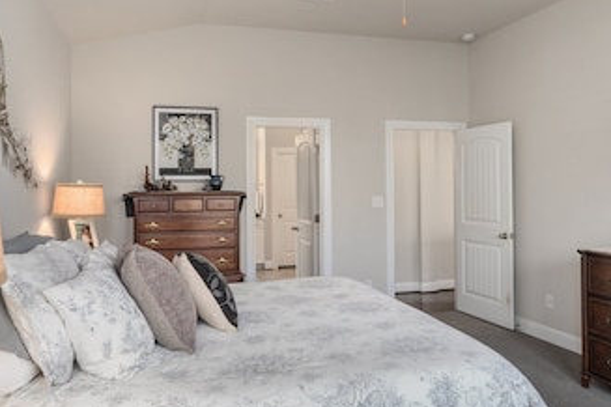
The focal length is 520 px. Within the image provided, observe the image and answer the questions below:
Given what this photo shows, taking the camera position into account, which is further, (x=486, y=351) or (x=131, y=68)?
(x=131, y=68)

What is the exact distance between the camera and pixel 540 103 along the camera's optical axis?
15.0 feet

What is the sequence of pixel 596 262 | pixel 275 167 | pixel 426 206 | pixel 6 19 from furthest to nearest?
pixel 275 167, pixel 426 206, pixel 596 262, pixel 6 19

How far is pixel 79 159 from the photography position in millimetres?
4550

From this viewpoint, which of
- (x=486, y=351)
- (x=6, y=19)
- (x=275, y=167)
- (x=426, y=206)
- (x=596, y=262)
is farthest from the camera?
(x=275, y=167)

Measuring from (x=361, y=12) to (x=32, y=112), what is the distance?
282 centimetres

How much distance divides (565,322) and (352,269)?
75.1 inches

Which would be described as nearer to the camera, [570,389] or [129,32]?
[570,389]

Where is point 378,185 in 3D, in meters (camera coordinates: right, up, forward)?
(0.73, 0.20, 5.36)

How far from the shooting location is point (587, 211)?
13.7ft

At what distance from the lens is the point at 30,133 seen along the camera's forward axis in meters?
3.15

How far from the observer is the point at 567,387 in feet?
11.9

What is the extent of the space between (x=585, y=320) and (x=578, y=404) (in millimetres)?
583

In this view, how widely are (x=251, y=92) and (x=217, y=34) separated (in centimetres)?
63

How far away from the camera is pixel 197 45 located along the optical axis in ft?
15.6

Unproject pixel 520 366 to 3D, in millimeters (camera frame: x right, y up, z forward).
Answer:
(1569, -1188, 3963)

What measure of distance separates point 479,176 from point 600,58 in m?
1.54

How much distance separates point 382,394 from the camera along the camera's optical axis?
5.64 ft

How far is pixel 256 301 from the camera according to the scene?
2814mm

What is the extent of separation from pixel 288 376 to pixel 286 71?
379cm

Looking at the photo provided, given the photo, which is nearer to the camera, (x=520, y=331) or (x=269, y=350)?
(x=269, y=350)

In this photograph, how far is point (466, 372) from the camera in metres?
1.84

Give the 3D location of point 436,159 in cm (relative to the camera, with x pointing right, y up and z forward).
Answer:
(167, 59, 674)
